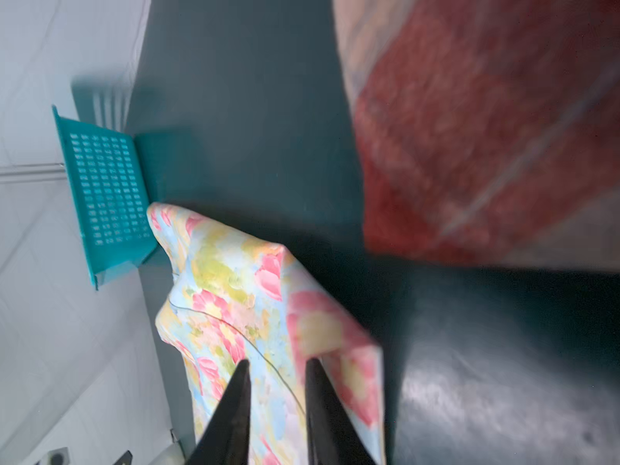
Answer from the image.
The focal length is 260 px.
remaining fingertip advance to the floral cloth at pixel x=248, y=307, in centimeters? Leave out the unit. 8.4
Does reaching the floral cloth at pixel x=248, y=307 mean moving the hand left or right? left
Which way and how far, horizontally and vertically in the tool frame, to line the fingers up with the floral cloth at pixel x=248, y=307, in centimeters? 1.7 left, then 4.7 down
